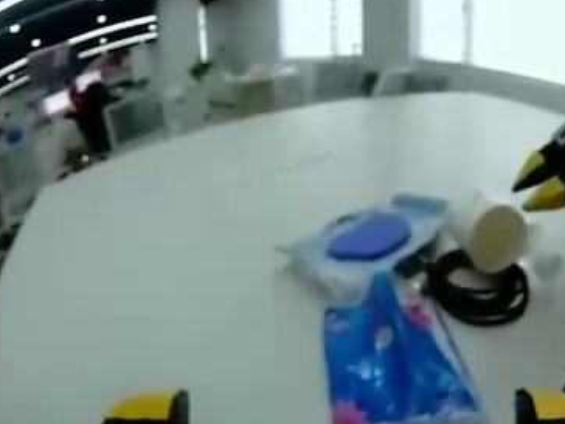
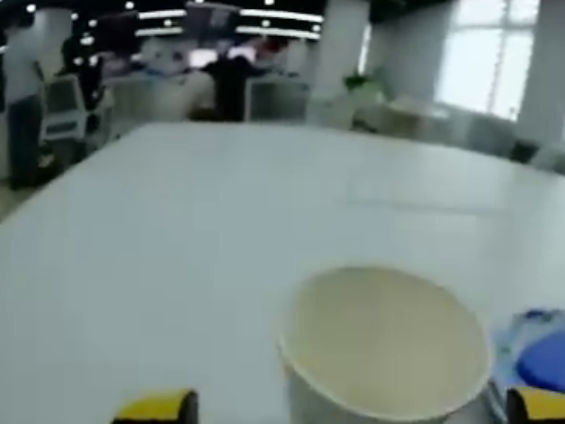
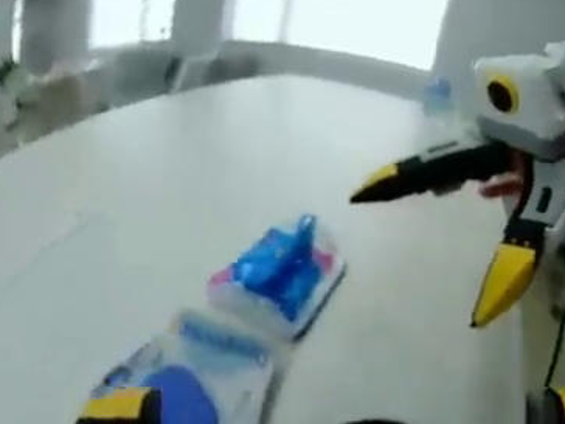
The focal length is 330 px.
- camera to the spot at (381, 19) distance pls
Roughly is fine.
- 1922 mm.
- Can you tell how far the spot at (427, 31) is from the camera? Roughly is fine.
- 1797 mm.
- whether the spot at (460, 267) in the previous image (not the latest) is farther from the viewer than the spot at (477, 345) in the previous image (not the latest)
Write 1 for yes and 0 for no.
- 1
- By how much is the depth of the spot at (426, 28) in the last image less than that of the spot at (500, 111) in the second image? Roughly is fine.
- 1052 mm.
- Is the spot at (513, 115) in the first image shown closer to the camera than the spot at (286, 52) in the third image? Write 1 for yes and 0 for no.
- 1
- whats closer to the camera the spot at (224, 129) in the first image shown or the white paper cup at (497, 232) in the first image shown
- The white paper cup at (497, 232) in the first image shown.
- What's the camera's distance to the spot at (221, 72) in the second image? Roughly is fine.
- 2306 mm.
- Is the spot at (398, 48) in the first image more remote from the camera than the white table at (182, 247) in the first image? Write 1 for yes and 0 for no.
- 1
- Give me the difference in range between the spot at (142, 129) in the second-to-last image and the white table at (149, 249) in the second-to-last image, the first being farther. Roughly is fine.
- 567 mm.
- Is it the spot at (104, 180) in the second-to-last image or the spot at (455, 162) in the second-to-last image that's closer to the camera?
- The spot at (104, 180) in the second-to-last image.
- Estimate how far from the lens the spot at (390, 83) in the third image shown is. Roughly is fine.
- 2068 mm.
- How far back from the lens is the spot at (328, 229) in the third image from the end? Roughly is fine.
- 410 mm.
